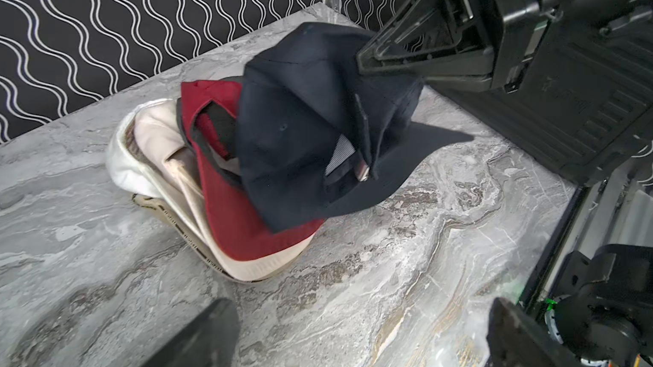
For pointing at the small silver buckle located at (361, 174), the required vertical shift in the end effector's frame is down.
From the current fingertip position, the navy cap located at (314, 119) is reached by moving 38 millimeters to the left, 8 millimeters up and 153 millimeters forward.
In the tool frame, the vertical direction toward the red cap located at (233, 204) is down.
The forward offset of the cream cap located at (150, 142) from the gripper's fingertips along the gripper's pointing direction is 231 millimeters.
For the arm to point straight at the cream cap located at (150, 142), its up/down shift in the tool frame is 48 millimeters down.
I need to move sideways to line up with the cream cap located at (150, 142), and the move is 240 millimeters to the left.
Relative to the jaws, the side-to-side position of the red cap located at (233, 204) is 134 millimeters to the left.
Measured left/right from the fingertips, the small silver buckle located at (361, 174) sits 1 millimeter to the left.
